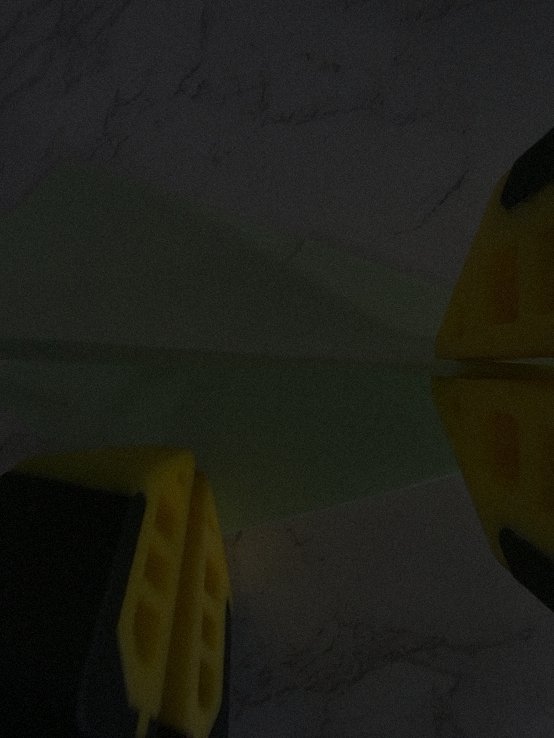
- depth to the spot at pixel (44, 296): 6.4 inches
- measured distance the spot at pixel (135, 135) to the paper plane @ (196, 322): 2.7 inches
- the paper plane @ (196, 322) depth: 5.5 inches
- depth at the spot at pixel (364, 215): 4.8 inches
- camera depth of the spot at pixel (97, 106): 6.3 inches
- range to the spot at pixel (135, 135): 6.0 inches
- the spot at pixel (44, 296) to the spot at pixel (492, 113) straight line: 5.9 inches
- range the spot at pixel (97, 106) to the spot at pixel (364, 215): 4.3 inches
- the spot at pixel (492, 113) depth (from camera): 4.3 inches
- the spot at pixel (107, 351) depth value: 6.0 inches
